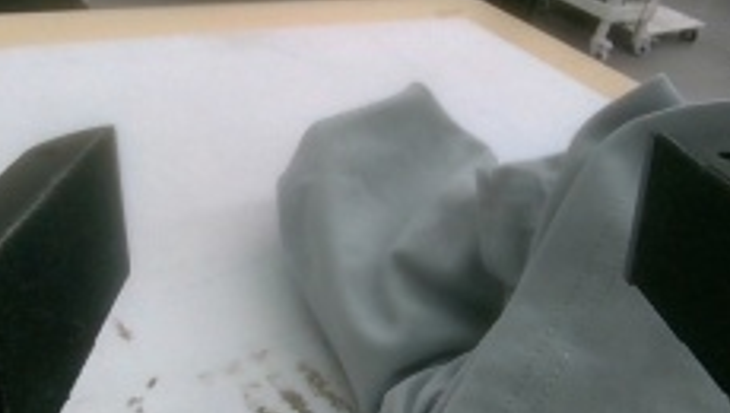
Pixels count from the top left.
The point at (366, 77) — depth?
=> 0.433 metres
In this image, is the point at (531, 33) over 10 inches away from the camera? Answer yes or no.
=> Yes
